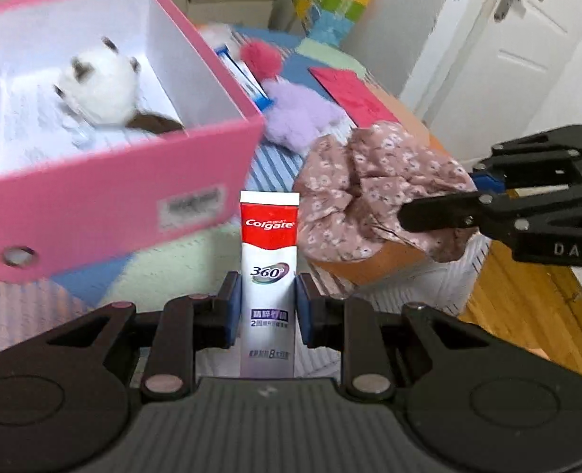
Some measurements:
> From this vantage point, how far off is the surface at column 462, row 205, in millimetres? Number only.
164
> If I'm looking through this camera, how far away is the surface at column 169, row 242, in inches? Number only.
10.5
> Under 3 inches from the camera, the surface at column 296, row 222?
No.
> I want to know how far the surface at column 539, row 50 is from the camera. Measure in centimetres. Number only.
87.7
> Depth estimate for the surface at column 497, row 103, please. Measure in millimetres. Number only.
1040
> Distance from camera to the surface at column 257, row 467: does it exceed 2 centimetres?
Yes.
